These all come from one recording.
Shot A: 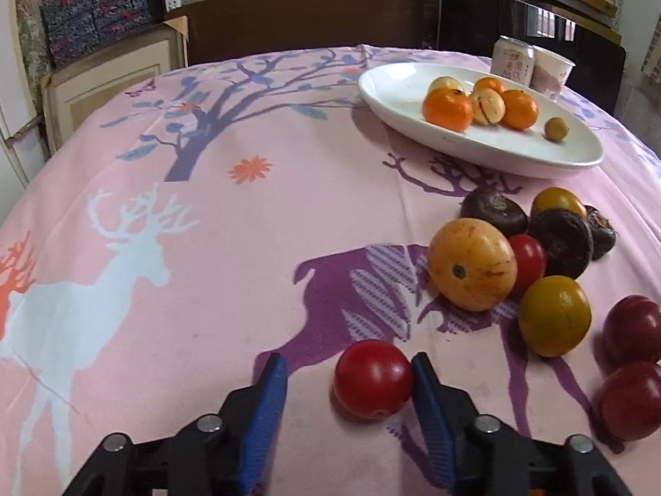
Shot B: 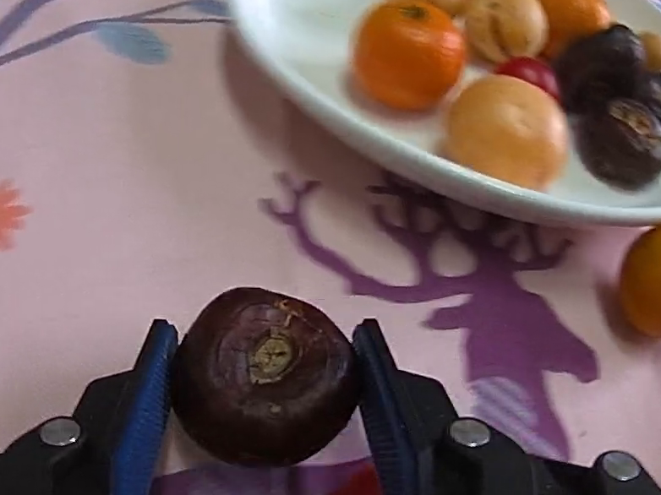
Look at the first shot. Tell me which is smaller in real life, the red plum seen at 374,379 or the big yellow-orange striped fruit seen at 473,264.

the red plum

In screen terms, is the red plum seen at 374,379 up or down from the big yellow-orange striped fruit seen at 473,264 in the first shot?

down

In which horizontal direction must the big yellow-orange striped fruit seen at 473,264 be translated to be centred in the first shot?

left

